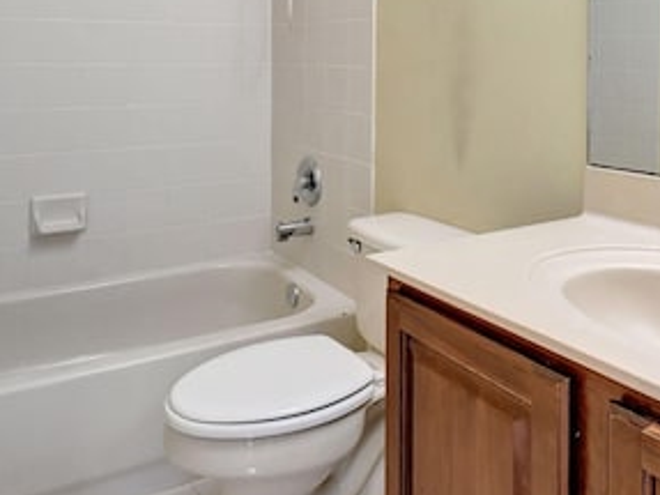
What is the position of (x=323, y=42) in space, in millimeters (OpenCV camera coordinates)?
(-22, -700, 2329)

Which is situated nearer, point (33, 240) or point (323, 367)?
point (323, 367)

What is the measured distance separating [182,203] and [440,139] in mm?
1155

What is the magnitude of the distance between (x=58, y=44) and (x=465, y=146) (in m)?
1.43

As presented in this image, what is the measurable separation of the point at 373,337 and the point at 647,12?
39.6 inches

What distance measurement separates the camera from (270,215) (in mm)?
2806

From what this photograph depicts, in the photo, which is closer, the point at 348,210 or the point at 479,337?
the point at 479,337

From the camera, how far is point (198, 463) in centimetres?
150

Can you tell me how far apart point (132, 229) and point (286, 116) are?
0.69 metres

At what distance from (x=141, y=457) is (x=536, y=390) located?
1.40m

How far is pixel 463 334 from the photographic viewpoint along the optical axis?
976mm

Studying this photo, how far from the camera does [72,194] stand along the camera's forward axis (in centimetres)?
242

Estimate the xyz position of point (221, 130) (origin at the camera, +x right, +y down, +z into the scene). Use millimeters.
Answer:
(-408, -452, 2648)

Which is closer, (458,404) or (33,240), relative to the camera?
(458,404)

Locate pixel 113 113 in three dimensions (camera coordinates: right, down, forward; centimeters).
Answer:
(-75, -47, 244)

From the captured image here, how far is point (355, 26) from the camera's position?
7.01ft

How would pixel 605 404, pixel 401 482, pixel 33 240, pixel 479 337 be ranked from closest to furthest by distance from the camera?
pixel 605 404
pixel 479 337
pixel 401 482
pixel 33 240

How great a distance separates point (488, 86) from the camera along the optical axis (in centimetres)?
167

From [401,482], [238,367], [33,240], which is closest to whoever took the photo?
[401,482]

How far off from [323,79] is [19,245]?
116 cm

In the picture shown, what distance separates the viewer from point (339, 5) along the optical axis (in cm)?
221

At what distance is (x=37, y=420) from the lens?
5.98 ft

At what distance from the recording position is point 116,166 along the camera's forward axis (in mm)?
2481
